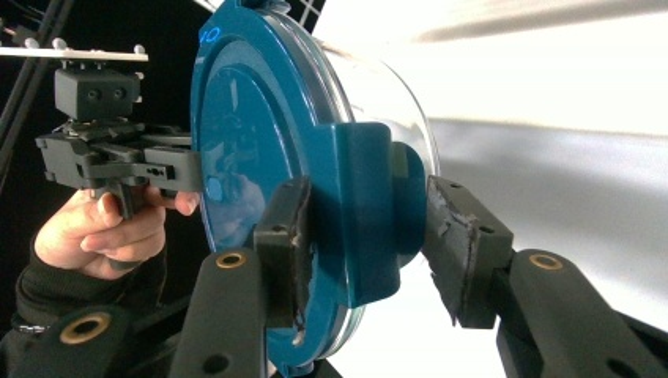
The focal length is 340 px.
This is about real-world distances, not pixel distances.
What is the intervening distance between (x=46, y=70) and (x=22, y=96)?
3.40 inches

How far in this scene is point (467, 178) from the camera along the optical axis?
282 millimetres

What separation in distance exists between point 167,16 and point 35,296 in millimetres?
894

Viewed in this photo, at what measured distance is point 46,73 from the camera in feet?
2.798

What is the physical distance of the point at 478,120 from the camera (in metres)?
0.277

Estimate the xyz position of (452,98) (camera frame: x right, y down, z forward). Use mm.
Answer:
(106, -81, 301)

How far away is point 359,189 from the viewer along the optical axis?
0.093m

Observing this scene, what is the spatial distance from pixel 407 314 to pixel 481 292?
228 mm

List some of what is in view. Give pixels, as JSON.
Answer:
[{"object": "lid", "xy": [244, 158]}]

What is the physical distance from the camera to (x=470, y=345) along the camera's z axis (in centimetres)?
24.1

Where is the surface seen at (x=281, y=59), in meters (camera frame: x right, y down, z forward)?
(-0.016, -0.042, 0.108)

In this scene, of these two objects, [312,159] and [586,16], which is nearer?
[312,159]

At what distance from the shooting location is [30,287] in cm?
28.1

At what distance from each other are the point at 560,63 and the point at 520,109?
3.9 centimetres

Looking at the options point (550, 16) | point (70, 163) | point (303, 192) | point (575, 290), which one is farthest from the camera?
point (550, 16)

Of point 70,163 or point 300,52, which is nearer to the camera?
point 300,52

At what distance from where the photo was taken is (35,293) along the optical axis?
283 millimetres

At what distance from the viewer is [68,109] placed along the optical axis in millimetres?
226
